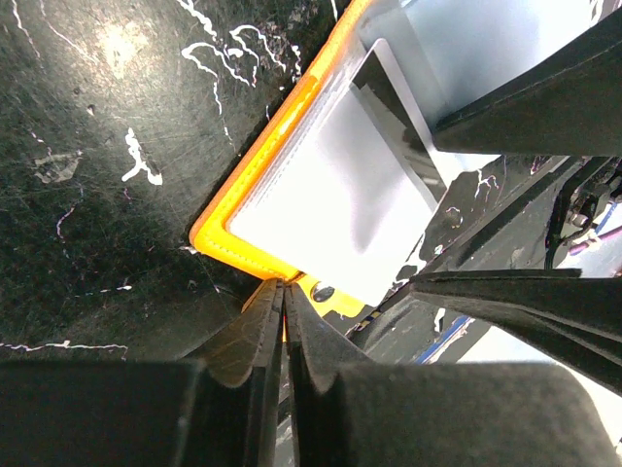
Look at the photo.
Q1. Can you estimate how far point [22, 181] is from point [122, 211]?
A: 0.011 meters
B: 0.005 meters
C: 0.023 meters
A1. C

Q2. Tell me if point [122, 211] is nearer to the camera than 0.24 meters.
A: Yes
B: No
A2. A

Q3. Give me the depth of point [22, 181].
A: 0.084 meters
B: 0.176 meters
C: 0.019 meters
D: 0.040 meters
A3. A

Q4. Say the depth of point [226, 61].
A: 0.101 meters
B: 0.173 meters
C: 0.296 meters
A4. A

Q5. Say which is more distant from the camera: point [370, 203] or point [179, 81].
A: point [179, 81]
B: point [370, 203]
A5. B

